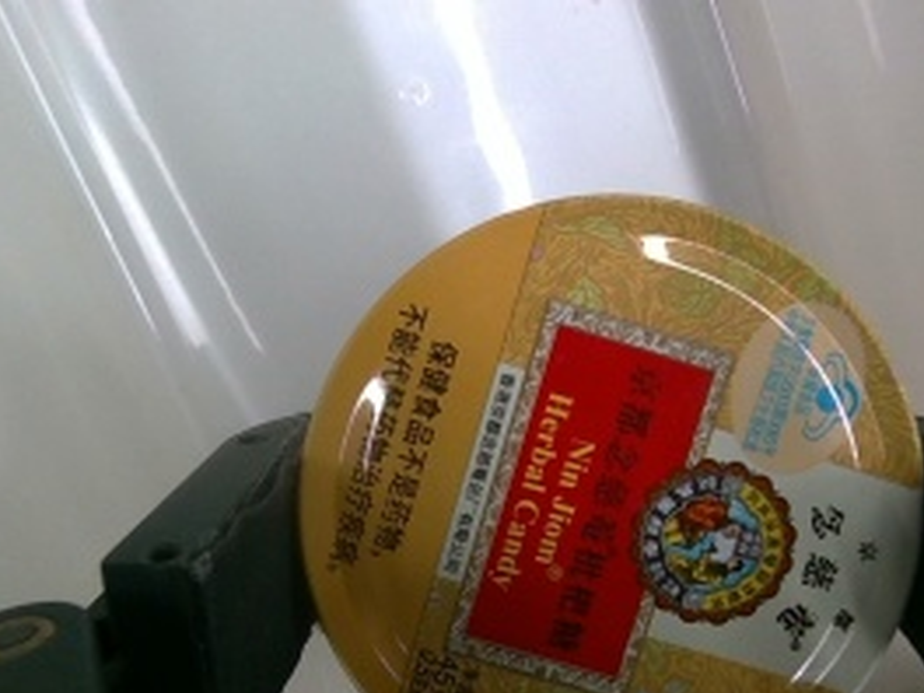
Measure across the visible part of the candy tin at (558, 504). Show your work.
Actual size ~ 6.8 cm
Opposite edges: (302, 504), (918, 504)
Size in pixels = 918 - 302 = 616 px
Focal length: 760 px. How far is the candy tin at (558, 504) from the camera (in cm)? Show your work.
Distance = focal length * actual size / size in pixels = 760 * 6.8 / 616 = 8.4 cm
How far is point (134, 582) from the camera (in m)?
0.065
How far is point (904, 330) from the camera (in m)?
0.199
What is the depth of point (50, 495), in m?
0.170
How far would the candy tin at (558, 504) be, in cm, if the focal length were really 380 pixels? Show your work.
Distance = focal length * actual size / size in pixels = 380 * 6.8 / 616 = 4.2 cm
